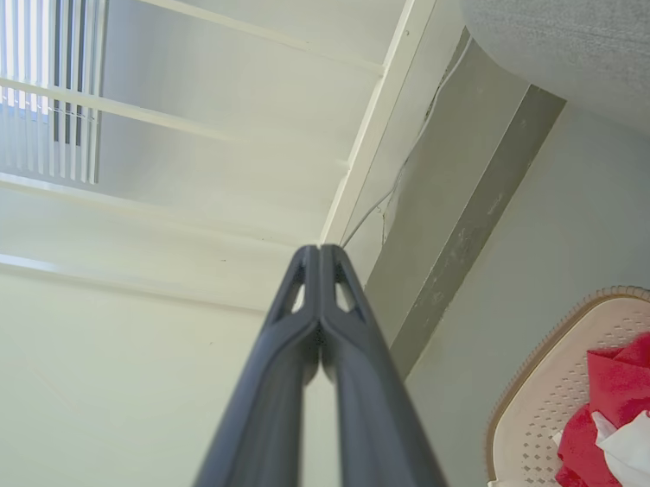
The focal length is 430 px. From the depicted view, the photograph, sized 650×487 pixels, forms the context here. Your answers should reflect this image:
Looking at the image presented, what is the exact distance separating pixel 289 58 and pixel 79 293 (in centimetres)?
69.3

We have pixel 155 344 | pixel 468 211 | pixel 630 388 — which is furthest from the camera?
pixel 155 344

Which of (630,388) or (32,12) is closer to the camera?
(630,388)

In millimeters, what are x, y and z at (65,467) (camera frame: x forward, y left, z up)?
(851, 535, -464)

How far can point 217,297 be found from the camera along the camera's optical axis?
99.0cm

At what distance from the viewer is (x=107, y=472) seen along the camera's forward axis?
2.867ft

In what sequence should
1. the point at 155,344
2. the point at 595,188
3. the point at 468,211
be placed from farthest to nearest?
the point at 155,344 > the point at 468,211 > the point at 595,188

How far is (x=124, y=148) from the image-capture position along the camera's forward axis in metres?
0.951

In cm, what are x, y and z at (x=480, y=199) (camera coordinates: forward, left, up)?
(74.0, -26.9, 7.5)

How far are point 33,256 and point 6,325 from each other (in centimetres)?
15.4

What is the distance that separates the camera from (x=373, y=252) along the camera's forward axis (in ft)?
3.656

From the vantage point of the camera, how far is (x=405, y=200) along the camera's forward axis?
3.256ft

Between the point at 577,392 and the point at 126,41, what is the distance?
931 mm

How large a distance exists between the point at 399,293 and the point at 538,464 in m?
0.463

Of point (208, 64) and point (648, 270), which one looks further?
point (208, 64)

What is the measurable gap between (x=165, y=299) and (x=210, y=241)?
0.173m

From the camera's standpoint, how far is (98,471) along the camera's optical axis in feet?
2.853

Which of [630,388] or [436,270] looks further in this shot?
[436,270]

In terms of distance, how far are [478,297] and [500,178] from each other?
0.713 ft

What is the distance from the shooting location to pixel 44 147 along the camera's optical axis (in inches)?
33.78

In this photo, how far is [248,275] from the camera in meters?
1.049

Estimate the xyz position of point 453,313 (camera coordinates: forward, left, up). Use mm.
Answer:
(844, -251, -138)

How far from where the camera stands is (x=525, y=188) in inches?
28.16
